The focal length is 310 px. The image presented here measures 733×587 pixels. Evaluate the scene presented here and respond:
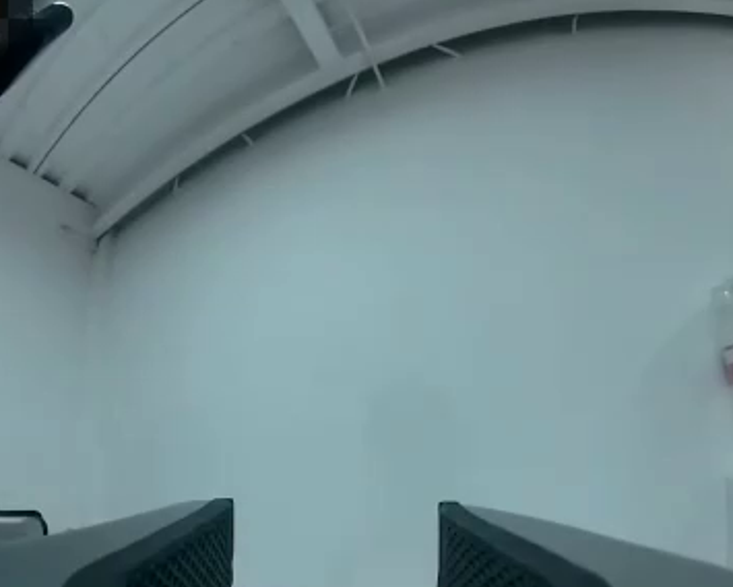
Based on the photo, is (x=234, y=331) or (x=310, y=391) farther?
(x=234, y=331)

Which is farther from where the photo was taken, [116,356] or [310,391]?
[116,356]

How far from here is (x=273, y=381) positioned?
1.022m

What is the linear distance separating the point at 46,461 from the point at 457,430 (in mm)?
1949

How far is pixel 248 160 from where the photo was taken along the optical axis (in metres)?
1.551

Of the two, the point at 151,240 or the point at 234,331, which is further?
the point at 151,240

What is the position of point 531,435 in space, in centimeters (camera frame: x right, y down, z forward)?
(44.4, 35.2, 73.0)

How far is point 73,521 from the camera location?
93.5 cm

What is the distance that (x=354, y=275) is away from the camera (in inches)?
42.58

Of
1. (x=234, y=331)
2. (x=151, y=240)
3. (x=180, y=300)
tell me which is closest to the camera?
(x=234, y=331)

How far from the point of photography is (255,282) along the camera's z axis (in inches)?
47.95

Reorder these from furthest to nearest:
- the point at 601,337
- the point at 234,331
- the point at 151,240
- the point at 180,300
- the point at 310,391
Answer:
the point at 151,240, the point at 180,300, the point at 234,331, the point at 310,391, the point at 601,337

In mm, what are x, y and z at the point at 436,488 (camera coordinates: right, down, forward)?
(205, 520, 743)

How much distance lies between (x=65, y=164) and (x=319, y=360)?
78.17 inches

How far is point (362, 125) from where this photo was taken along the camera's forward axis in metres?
1.367

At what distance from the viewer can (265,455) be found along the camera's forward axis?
3.031 ft

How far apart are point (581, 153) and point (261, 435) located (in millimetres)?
1482

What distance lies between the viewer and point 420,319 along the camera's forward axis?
0.950 meters

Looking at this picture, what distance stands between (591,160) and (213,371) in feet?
5.217

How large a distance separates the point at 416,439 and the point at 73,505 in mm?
1838

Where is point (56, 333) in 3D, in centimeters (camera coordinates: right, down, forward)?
(-174.5, 14.8, 127.3)

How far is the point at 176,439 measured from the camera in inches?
41.59

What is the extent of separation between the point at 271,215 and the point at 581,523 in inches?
59.83
